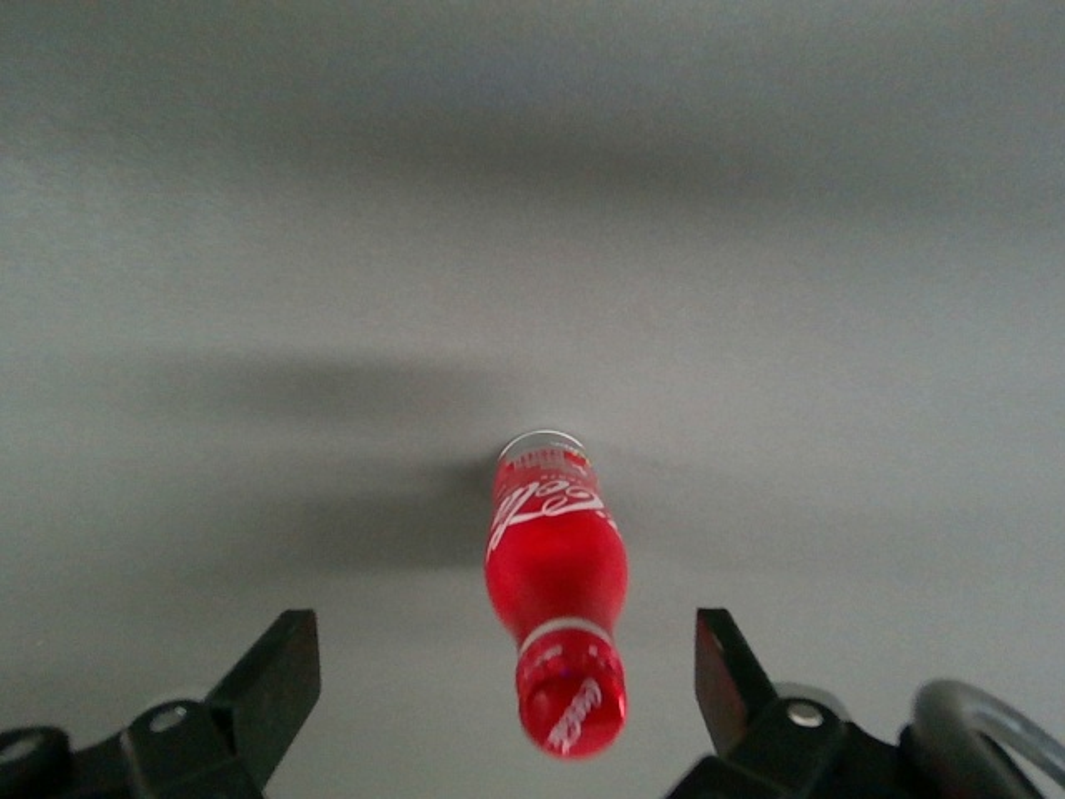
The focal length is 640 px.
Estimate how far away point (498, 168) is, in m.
0.29
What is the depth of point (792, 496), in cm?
32.7
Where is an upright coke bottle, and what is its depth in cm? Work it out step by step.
Position in the image: (558, 590)
Endpoints: (488, 595), (624, 595)
Size in the image = 624 - 488 = 136 px
Actual size ≈ 4.2 cm
Distance = focal length * actual size / size in the image = 640 * 4.2 / 136 = 19.8 cm
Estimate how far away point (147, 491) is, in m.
0.31
